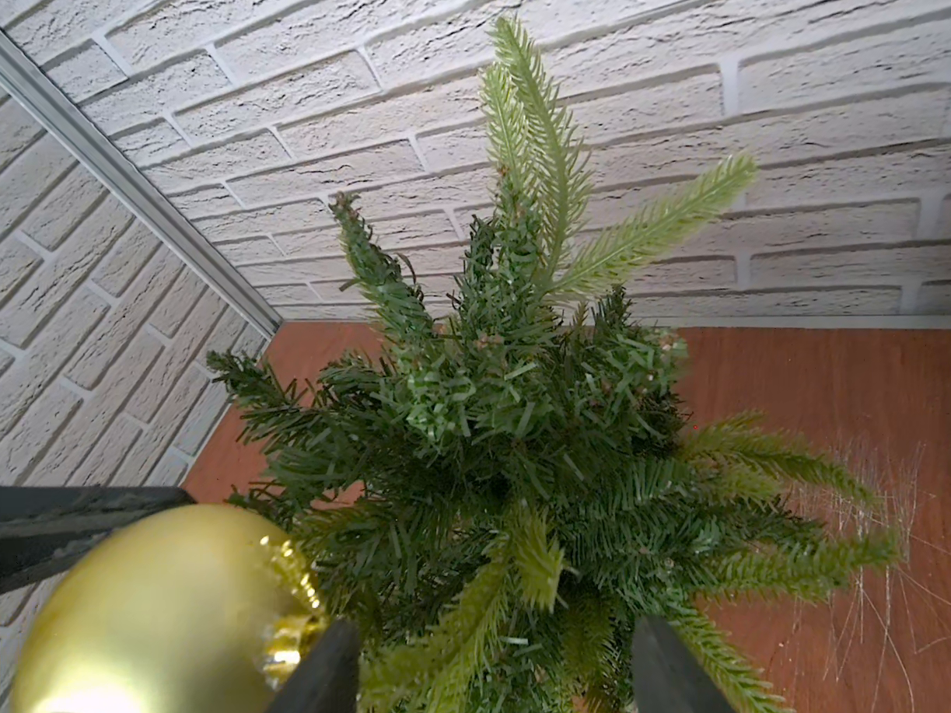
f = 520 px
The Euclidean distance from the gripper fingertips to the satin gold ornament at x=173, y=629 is 0.059 m.
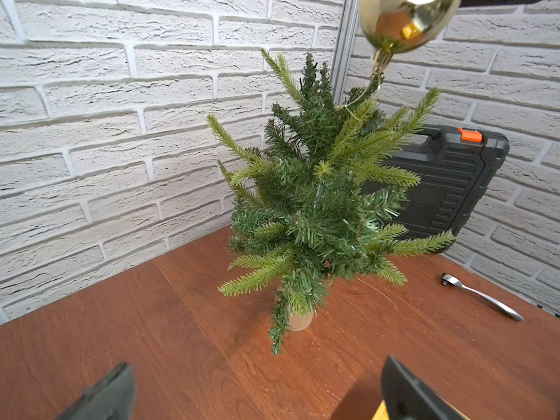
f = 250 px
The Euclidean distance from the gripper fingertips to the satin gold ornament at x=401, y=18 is 0.209 m.
